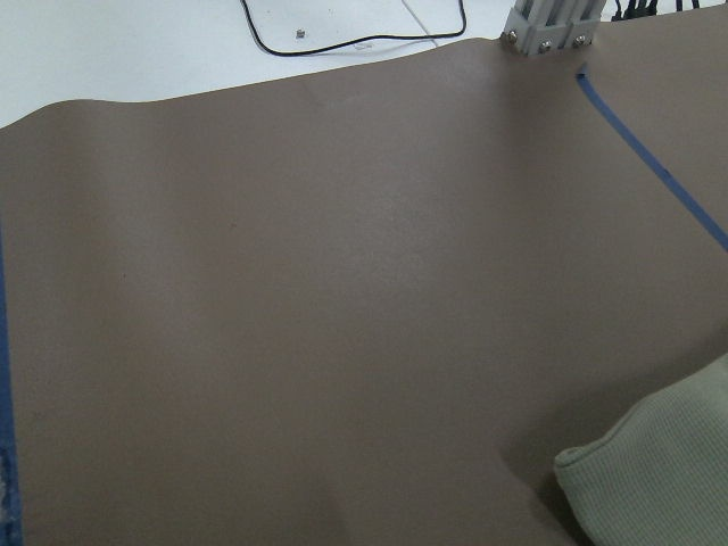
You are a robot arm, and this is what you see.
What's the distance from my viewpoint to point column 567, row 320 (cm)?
I'd say 28.0 cm.
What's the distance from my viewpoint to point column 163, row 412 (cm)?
I'd say 23.5 cm.
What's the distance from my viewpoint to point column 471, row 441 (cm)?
I'd say 23.9 cm.
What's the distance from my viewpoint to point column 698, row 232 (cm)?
I'd say 32.3 cm.
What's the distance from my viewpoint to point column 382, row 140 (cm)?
I'd say 34.3 cm.
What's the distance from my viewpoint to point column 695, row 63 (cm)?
I'd say 42.7 cm.
